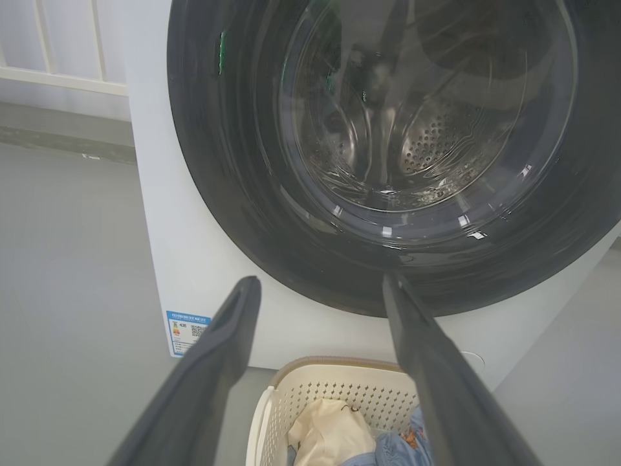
Now find how far the spot at pixel (120,192) is from the spot at pixel (492,74). [cm] Answer: 98.6 centimetres
How long would a straight line from the spot at pixel (92,64) to the spot at pixel (294,182) be (cm)? Answer: 108.2 centimetres
The spot at pixel (528,74) is how far from the camera (cm)? Answer: 29.1 centimetres
Work out how far the spot at pixel (492,74) is from the camera's viewpoint. [cm] Answer: 30.4 centimetres
What is the true 3D distance from the spot at pixel (335,259) to the spot at pixel (528,74) (cm)? Answer: 27.3 centimetres
If I'm looking through this camera, how far away is the spot at pixel (294,182) (cm)? Answer: 35.3 centimetres
Which is at a greater distance from the camera, the spot at pixel (335,259) or the spot at pixel (120,192)? Answer: the spot at pixel (120,192)
is the spot at pixel (92,64) nearer to camera compared to the spot at pixel (62,265) Answer: no
